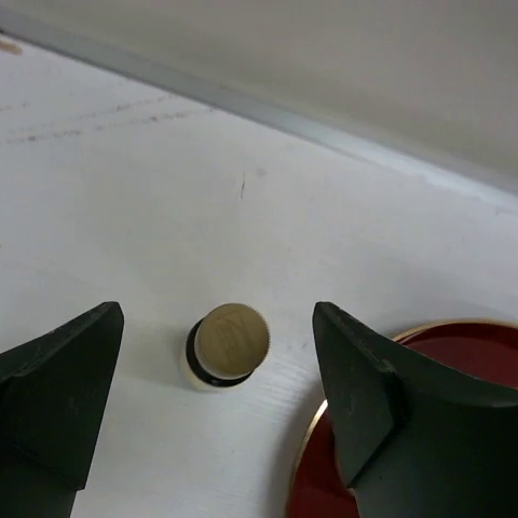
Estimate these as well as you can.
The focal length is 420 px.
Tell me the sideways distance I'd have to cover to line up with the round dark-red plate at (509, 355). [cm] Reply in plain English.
The off-center distance of the round dark-red plate from the gripper centerline is 22.7 cm to the right.
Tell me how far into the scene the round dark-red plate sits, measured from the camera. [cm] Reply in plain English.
The round dark-red plate is at a depth of 32.9 cm.
